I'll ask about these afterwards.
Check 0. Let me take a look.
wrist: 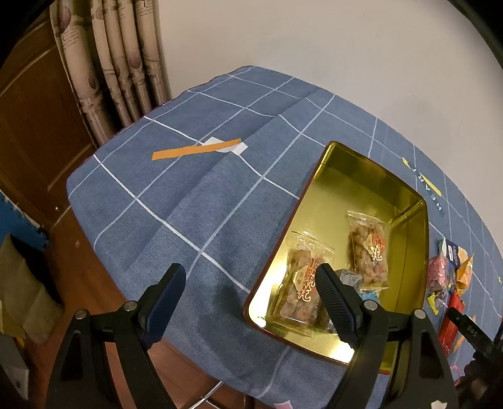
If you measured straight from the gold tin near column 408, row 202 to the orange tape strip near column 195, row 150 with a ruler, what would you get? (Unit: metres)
0.329 m
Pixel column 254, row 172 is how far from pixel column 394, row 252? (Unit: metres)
0.222 m
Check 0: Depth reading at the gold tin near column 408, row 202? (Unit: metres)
0.217 m
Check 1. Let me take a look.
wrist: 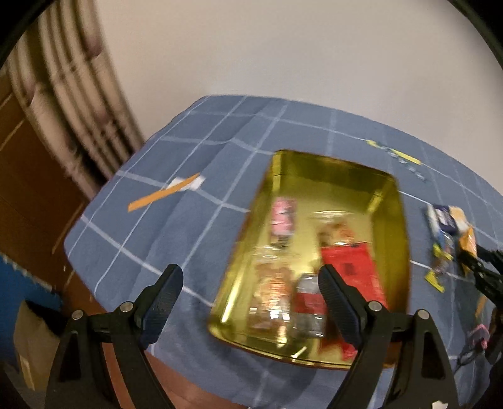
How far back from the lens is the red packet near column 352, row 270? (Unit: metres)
0.159 m
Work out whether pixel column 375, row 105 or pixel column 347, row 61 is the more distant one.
pixel column 375, row 105
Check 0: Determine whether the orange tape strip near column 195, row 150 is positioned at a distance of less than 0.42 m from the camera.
yes
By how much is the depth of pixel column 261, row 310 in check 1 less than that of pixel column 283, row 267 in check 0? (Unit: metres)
0.026 m
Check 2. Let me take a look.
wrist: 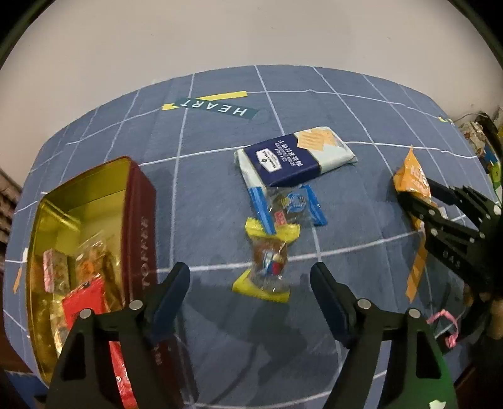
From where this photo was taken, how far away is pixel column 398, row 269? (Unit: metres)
0.138 m
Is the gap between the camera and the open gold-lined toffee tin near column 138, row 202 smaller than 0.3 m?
yes
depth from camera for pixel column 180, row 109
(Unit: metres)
0.250 m
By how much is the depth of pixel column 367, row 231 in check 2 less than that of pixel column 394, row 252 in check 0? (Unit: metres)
0.049 m
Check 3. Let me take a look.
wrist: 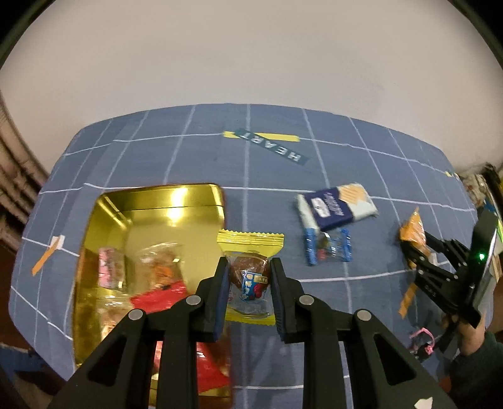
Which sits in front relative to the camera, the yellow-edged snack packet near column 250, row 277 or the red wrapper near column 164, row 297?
the yellow-edged snack packet
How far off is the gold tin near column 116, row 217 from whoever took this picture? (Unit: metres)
0.231 m
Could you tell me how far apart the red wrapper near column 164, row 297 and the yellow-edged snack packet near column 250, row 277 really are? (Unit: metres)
0.105 m
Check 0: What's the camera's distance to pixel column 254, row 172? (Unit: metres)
0.246 m
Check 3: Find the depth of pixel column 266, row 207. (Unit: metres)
0.253 m
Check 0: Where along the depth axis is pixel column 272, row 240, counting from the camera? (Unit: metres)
0.206 m
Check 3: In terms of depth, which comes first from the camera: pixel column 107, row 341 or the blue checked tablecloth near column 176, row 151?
pixel column 107, row 341
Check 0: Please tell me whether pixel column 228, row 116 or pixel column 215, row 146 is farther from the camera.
pixel column 228, row 116
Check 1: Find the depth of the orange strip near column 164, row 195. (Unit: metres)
0.288 m
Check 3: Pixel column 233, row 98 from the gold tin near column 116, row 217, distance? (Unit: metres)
0.343 m
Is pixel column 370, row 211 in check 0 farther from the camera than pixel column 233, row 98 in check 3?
no
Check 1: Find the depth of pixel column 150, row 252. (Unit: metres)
0.216 m
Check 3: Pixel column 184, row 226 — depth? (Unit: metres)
0.234 m
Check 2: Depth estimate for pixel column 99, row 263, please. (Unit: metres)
0.137 m
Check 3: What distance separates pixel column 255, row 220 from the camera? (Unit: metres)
0.244 m
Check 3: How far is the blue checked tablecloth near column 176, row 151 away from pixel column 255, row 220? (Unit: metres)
0.189 m
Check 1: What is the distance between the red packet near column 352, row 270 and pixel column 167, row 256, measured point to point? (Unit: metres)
0.201 m
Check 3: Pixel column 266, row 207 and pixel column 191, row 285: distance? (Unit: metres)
0.134 m
